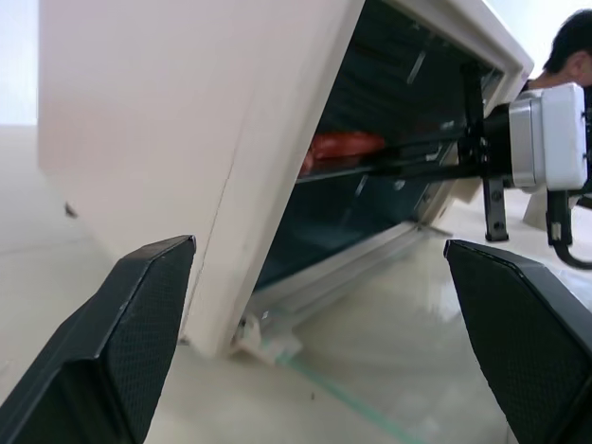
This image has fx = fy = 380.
What is the true 3D distance from the point at (146, 404) to the point at (440, 199)? About 15.3 inches apart.
Estimate the distance from the camera to the point at (146, 404). I'd say 2.7 inches.
Please tell me the depth of the point at (166, 275) as seen from the camera. That's 3.2 inches.
